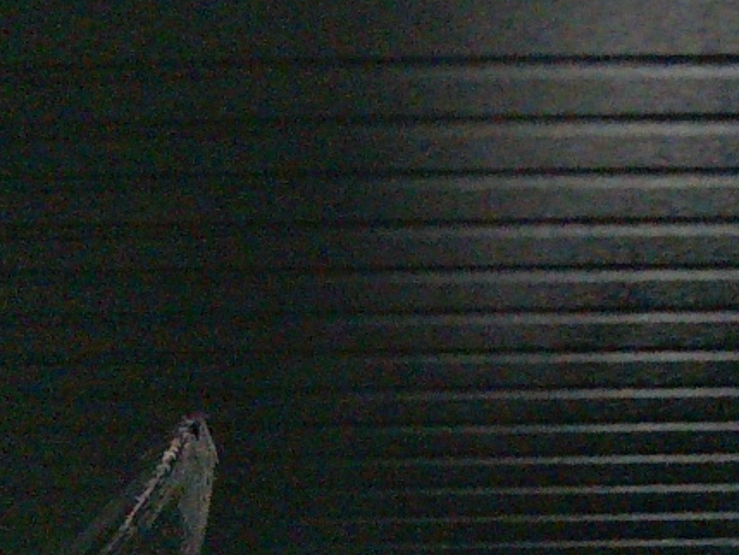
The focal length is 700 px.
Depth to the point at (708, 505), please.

Around 35.0cm

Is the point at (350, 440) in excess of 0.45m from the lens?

No

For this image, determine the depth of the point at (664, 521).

Around 36.4cm

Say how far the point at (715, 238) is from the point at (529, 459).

Around 14.0cm

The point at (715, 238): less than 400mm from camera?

Yes

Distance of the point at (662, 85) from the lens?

Around 26.0cm

